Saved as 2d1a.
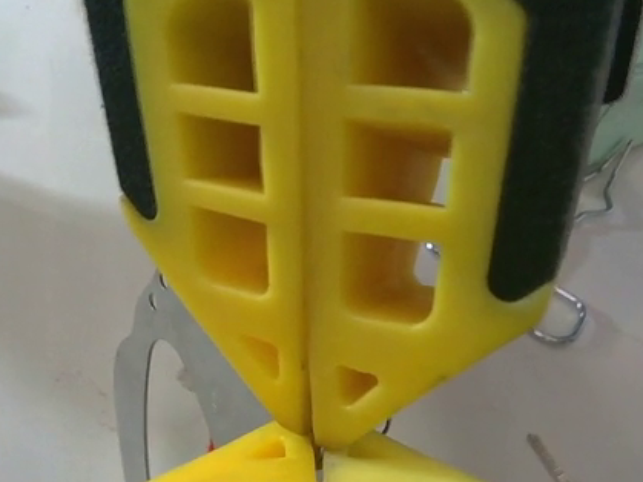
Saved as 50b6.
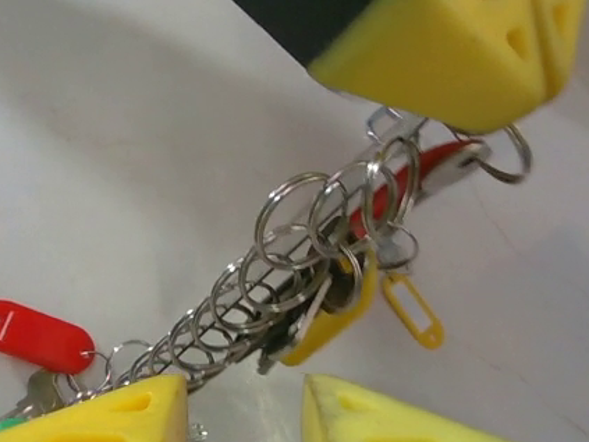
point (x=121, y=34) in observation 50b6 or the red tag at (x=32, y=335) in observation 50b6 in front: The red tag at (x=32, y=335) in observation 50b6
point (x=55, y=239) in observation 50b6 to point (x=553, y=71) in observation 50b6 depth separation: 13.9cm
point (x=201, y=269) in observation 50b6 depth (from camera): 27.0cm
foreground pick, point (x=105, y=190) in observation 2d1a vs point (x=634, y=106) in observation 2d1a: Point (x=105, y=190) in observation 2d1a
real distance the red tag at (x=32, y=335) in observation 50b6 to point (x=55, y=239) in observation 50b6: 5.2cm
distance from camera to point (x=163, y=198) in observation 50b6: 28.2cm
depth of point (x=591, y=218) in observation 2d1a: 43.0cm
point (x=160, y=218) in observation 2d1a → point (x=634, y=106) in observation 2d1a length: 45.6cm
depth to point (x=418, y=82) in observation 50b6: 10.0cm
